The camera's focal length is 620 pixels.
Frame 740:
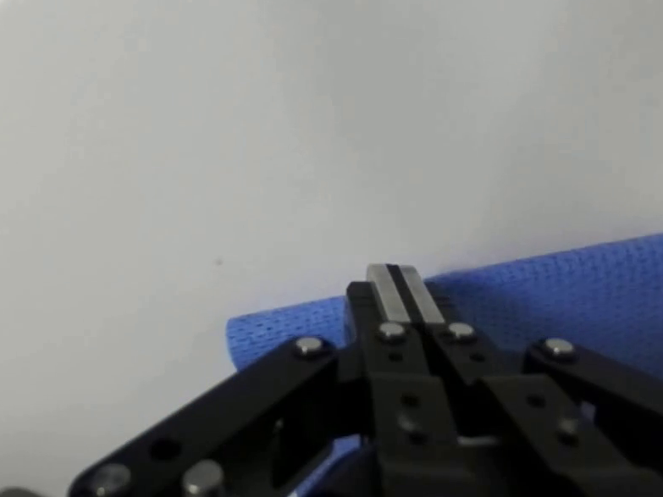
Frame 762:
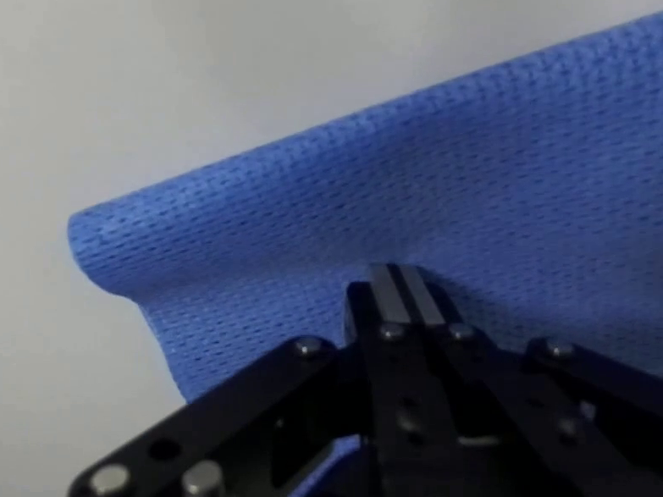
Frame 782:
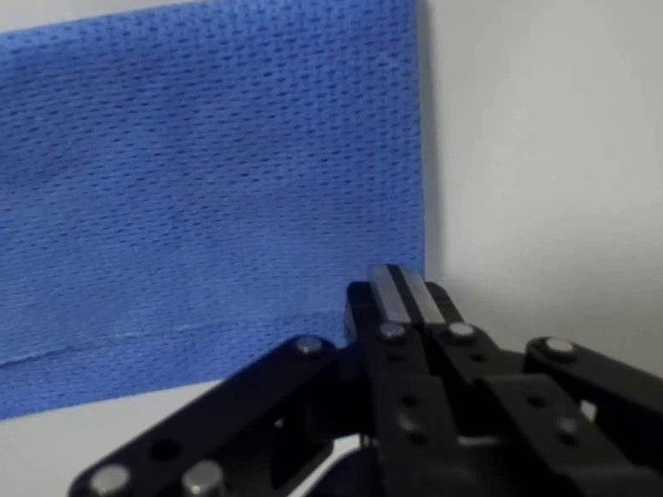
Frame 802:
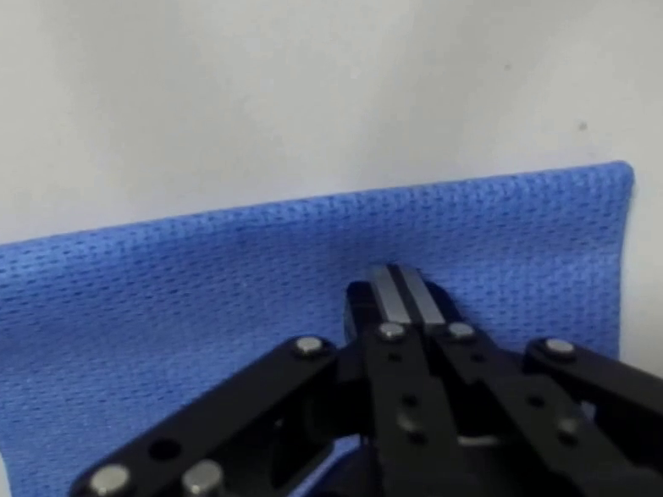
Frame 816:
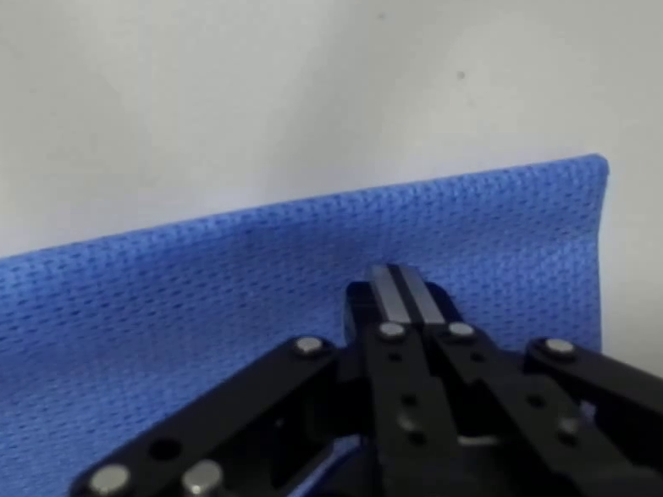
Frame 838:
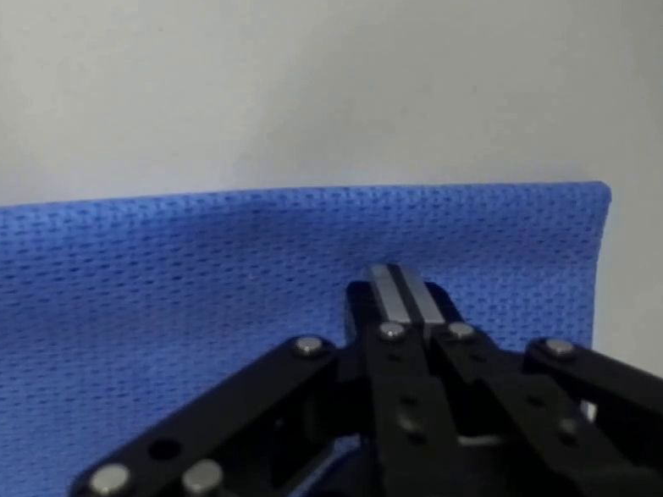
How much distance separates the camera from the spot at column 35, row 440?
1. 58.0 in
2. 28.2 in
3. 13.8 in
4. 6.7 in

4

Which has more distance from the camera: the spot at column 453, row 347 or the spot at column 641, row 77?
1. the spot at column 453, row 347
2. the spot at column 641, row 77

2

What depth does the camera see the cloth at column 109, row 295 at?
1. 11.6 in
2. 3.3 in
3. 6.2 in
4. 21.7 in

3

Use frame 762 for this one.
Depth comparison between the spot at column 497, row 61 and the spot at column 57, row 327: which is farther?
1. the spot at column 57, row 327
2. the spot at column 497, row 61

1

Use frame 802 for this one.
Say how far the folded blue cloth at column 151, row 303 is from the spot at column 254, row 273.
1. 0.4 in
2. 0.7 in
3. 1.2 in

3

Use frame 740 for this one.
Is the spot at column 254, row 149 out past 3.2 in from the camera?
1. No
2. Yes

2

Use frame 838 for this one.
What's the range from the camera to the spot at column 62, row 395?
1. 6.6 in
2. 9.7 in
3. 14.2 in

1

